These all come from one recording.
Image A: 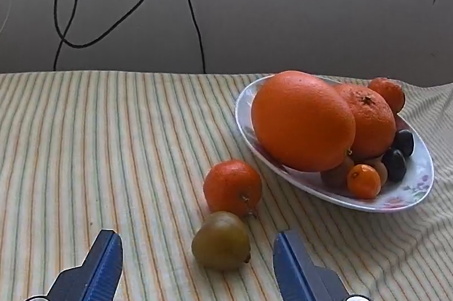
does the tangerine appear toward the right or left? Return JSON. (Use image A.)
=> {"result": "right"}
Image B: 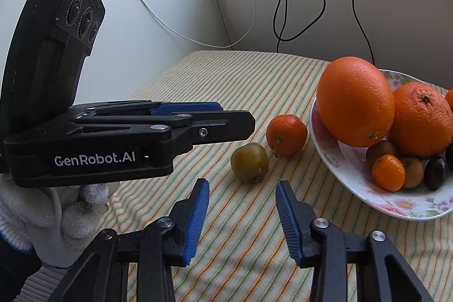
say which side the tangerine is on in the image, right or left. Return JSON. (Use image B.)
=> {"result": "right"}
